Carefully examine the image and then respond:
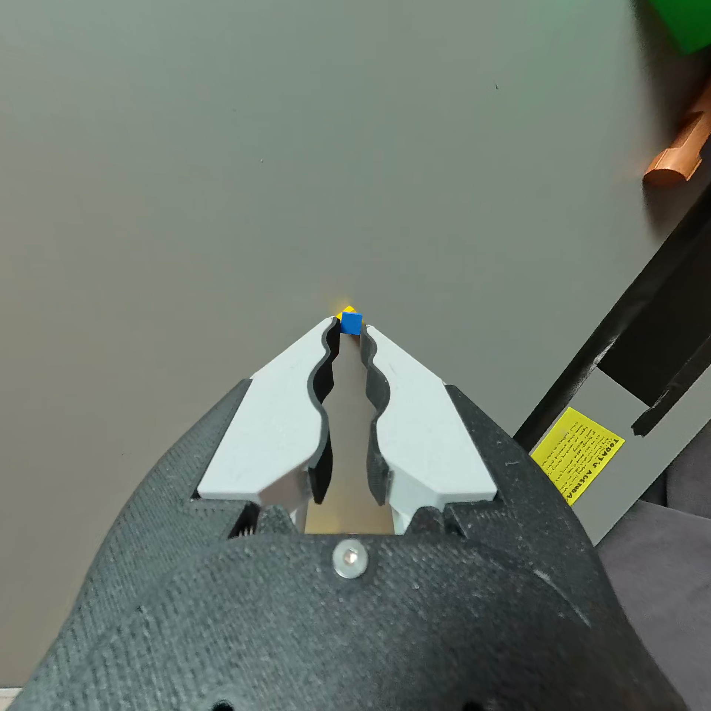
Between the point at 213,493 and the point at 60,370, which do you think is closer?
the point at 213,493

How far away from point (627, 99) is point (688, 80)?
39 mm

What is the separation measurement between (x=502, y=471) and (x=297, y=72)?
0.557 ft

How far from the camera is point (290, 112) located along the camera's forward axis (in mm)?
132

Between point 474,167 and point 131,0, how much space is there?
156mm

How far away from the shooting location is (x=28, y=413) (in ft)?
0.484

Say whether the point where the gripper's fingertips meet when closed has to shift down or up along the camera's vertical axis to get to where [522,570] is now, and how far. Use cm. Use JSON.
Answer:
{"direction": "down", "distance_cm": 5.0}

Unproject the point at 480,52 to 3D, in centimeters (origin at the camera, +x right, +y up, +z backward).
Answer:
(5.9, 14.2, -14.0)

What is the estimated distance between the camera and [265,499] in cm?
6.3

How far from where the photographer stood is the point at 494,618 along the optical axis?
4.4cm

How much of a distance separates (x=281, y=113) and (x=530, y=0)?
127 mm

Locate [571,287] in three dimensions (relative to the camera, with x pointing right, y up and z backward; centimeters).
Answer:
(14.0, 4.4, -19.3)

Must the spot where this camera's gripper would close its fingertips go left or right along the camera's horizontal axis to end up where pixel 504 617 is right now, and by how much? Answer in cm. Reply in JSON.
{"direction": "right", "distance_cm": 2.2}

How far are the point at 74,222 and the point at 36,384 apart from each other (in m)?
0.081

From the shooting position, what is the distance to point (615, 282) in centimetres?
19.9

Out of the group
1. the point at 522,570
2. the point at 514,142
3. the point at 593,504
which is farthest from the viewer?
the point at 593,504

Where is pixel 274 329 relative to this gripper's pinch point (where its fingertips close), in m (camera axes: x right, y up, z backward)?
(-0.044, 0.000, -0.008)

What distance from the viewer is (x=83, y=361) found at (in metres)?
0.146

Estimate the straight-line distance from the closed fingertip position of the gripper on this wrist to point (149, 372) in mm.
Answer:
109

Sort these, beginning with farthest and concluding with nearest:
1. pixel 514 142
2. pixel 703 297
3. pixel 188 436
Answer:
pixel 703 297 > pixel 514 142 > pixel 188 436

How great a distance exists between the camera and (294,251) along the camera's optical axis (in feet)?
0.494

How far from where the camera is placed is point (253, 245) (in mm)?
146

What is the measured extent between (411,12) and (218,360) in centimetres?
18.2

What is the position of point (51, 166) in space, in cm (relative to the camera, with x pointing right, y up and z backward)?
(-12.2, 7.6, -12.0)

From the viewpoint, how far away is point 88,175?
0.406ft

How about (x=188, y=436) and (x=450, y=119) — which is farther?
(x=450, y=119)

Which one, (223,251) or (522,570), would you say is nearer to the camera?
(522,570)
